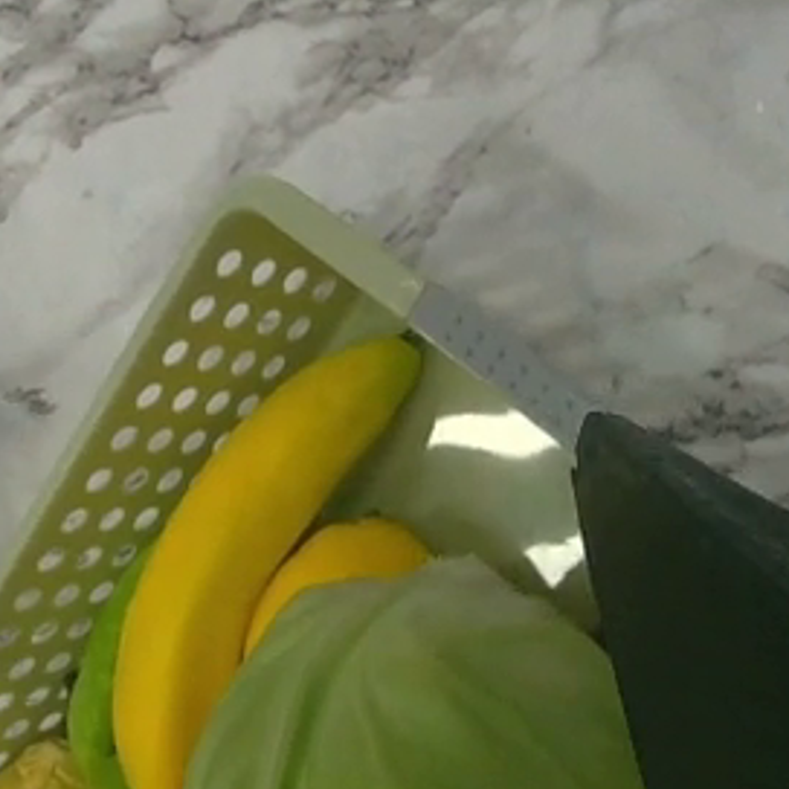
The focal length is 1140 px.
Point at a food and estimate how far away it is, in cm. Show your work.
Location: (265, 482)
Edge pixels: (119, 755), (349, 349)
Span in pixels = sqrt((349 - 119)**2 + (755 - 349)**2) = 467 px
True span ~ 13.0 cm
Distance from the camera = focal length * true span / span in pixels = 1140 * 13.0 / 467 = 31.7 cm
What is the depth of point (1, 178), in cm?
46.2
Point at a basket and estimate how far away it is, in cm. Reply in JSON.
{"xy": [279, 285], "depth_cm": 32.8}
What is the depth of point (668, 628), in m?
0.111
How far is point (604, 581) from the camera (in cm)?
13.3
